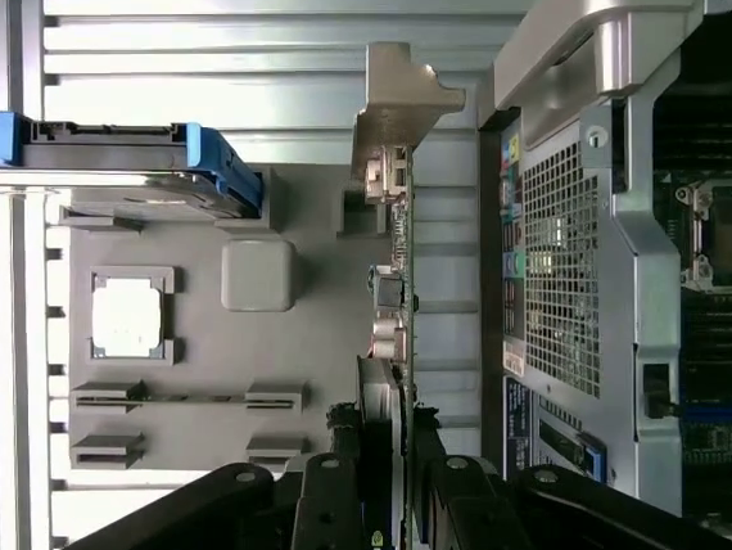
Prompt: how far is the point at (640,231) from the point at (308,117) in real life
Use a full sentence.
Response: Measured in 3D, the distance from the point at (308,117) to the point at (640,231) is 22.9 centimeters.

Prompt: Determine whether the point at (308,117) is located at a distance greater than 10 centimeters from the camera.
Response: yes

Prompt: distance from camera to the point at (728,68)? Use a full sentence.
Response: The depth at the point at (728,68) is 29.8 centimeters.

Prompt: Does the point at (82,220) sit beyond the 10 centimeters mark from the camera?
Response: yes

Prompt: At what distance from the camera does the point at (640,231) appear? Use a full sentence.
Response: The point at (640,231) appears at a camera distance of 18.9 centimeters.

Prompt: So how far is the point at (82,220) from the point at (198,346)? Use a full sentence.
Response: Between the point at (82,220) and the point at (198,346), the distance is 10.5 centimeters.

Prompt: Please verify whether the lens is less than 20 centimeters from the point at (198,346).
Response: no

